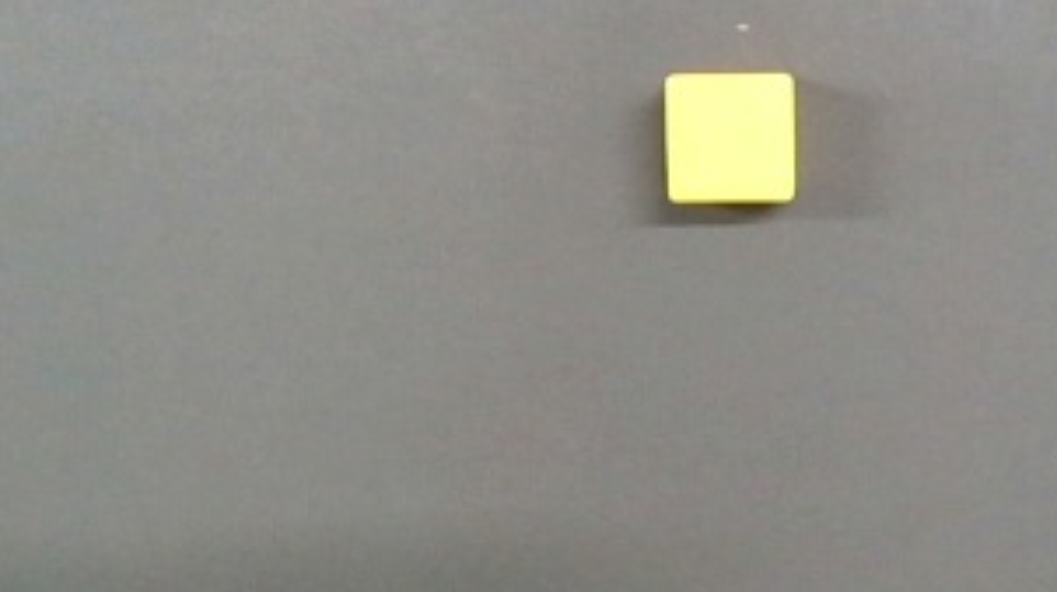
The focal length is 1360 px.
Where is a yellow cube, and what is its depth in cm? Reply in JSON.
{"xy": [733, 120], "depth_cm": 53.6}
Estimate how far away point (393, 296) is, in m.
0.60
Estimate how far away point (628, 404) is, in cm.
60.4
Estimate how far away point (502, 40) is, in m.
0.58
